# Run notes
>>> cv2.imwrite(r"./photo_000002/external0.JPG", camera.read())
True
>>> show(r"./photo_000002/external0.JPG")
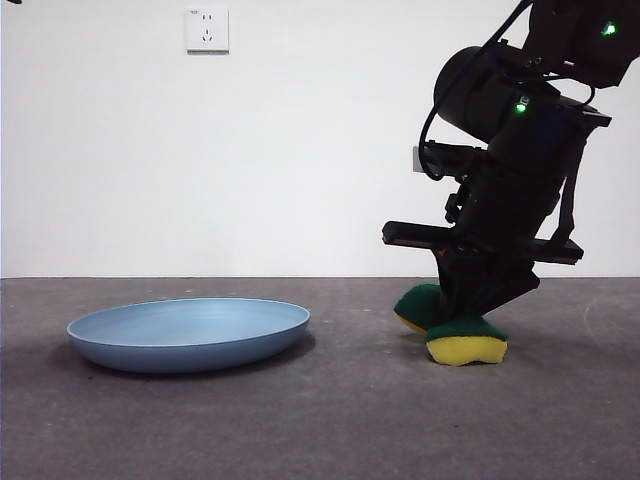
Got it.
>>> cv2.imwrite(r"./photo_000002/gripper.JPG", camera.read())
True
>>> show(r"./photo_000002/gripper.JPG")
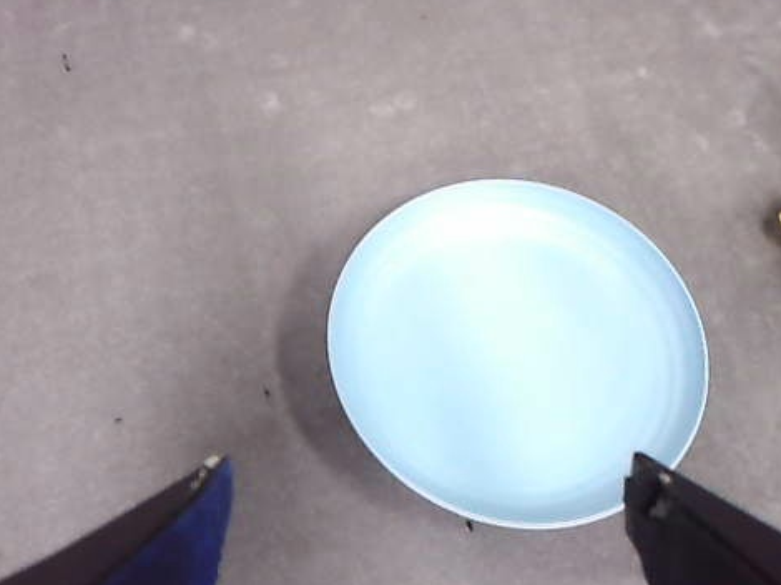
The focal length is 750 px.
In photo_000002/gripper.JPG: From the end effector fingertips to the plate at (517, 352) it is 28.7 centimetres.
